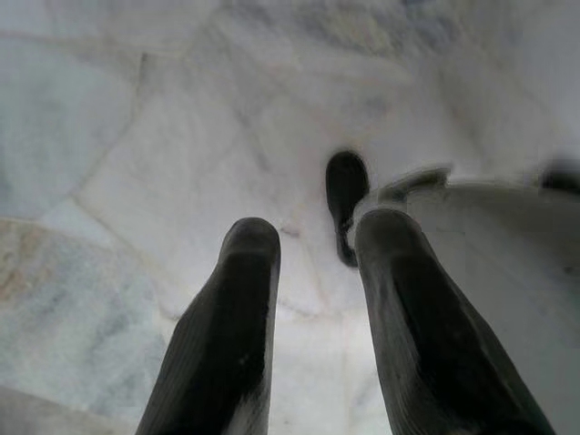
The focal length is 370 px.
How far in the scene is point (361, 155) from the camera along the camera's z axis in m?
0.62

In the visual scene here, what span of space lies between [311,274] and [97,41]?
0.53 meters

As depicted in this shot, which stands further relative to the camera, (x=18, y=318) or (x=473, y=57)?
(x=18, y=318)

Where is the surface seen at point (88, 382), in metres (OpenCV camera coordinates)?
(-0.378, 0.311, 0.696)

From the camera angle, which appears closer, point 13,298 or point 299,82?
point 299,82

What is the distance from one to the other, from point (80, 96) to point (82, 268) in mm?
301

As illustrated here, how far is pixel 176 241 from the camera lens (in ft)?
2.14

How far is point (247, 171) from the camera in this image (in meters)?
0.63

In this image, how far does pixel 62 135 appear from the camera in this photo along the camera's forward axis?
637mm

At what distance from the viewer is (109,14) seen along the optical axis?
0.61 m

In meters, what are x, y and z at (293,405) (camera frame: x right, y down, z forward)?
(0.007, 0.345, 0.678)

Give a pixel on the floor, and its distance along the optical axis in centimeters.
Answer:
(136, 135), 63.2 centimeters

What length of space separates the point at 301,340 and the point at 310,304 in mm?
69

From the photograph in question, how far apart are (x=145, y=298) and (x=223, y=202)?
8.93 inches

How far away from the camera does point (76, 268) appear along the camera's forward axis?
0.67 meters

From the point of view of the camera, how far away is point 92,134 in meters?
0.64

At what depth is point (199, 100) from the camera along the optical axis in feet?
2.04
